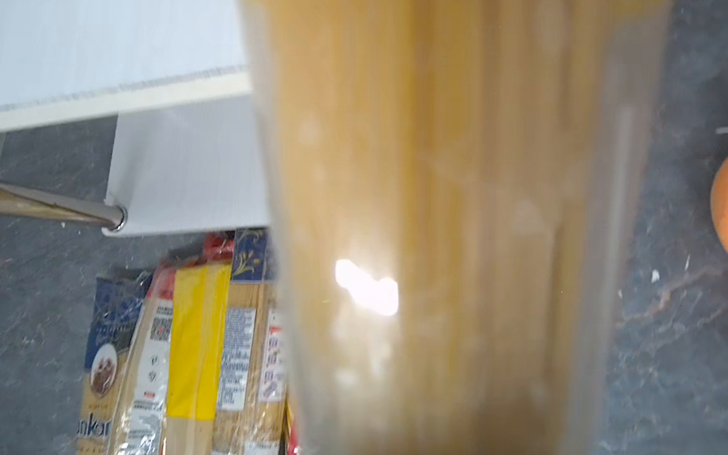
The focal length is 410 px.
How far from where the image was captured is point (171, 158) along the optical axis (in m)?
0.522

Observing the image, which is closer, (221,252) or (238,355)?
(238,355)

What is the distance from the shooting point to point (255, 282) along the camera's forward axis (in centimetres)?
46.1

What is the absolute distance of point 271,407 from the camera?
0.440m

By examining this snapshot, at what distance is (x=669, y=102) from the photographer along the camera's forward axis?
1.291ft

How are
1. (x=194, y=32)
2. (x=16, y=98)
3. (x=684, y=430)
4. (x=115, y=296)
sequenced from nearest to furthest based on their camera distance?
(x=194, y=32), (x=16, y=98), (x=684, y=430), (x=115, y=296)

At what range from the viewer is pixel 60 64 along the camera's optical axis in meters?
0.178

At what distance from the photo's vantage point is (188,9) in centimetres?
16.0

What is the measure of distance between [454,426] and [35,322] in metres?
0.736

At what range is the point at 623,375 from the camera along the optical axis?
389 millimetres

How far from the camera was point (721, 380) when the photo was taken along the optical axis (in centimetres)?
36.0

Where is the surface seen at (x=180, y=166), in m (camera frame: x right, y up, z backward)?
(-0.211, 0.071, -0.517)

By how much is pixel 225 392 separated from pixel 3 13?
1.151 feet

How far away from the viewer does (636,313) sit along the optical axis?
389 millimetres

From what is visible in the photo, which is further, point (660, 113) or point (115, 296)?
point (115, 296)

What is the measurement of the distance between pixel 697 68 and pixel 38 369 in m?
0.889

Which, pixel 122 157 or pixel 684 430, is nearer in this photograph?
pixel 684 430

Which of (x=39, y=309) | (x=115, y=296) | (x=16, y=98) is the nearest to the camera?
(x=16, y=98)

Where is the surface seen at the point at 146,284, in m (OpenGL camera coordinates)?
(-0.264, -0.061, -0.568)

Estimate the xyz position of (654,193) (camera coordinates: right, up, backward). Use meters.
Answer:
(0.306, 0.033, -0.392)

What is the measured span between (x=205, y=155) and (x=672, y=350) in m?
0.536

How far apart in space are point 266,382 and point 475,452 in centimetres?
39.8

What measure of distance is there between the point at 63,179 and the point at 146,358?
324 mm
